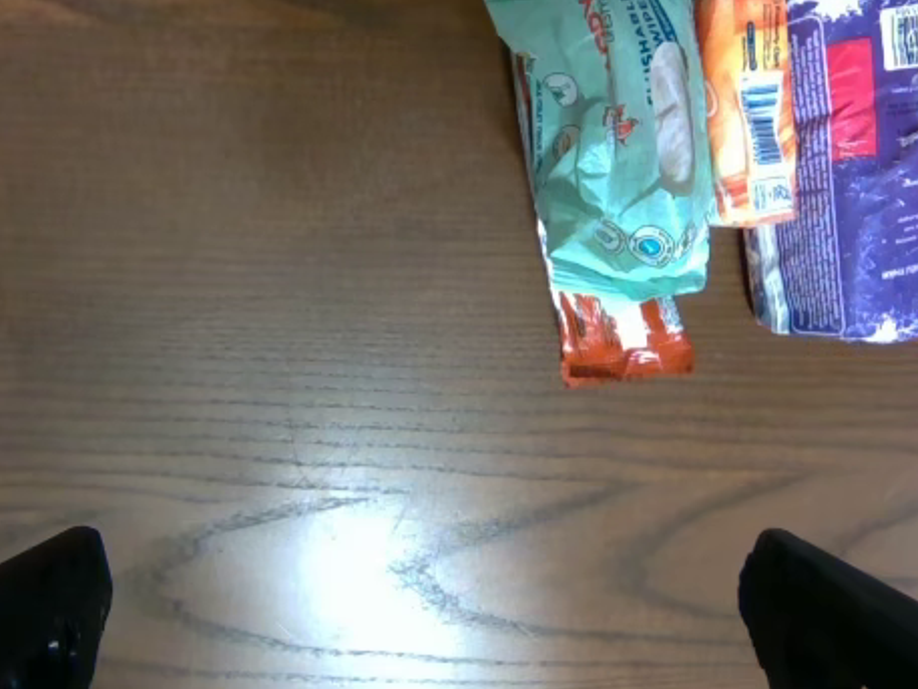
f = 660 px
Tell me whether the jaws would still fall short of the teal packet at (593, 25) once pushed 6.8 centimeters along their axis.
yes
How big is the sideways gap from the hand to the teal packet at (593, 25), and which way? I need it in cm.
right 4.8 centimeters
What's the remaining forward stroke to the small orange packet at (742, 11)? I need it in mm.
146 millimeters
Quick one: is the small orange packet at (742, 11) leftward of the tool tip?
no
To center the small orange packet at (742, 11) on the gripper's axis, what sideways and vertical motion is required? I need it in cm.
right 9.6 centimeters; up 7.4 centimeters
